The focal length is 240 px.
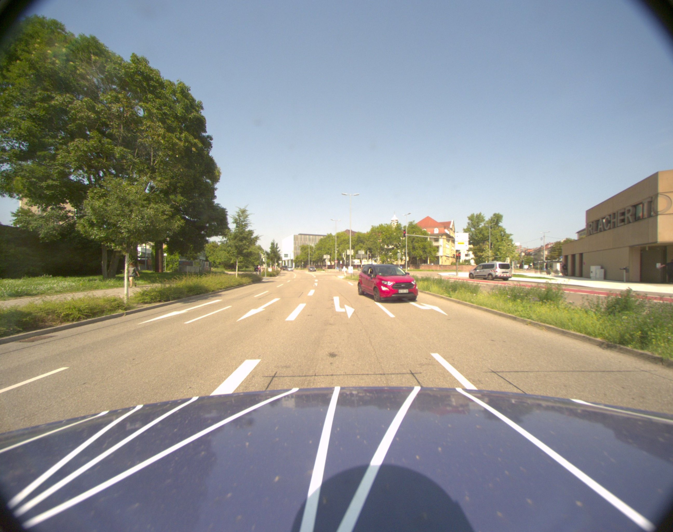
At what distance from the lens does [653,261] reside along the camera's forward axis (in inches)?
694

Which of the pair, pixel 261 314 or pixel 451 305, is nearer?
pixel 261 314

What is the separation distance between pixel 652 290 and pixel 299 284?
24276mm

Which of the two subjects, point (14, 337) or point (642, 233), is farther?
point (642, 233)

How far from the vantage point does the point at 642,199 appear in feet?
55.9

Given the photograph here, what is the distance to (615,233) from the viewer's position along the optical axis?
20.5m

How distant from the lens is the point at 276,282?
2475 cm

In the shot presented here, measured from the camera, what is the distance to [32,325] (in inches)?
237

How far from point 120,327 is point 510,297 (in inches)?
516

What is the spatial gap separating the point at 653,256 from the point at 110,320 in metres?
32.6

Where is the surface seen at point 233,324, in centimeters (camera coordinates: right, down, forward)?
(-317, 169, 719)

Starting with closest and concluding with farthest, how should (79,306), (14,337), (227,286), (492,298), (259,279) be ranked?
(14,337)
(79,306)
(492,298)
(227,286)
(259,279)

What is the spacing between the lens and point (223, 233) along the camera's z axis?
21005mm

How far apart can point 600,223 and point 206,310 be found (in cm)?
3452

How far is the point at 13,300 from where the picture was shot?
33.8 feet

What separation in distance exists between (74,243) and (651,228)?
155ft

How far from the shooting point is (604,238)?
2231cm

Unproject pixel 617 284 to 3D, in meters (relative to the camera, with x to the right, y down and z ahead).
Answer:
(21.02, 1.17, 17.80)

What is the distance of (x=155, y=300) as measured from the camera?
10438 mm

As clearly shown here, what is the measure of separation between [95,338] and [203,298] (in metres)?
7.38

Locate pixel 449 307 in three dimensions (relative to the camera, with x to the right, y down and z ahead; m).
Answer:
(4.20, 1.47, 8.90)

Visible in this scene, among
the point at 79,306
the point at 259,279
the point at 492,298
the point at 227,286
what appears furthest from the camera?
the point at 259,279
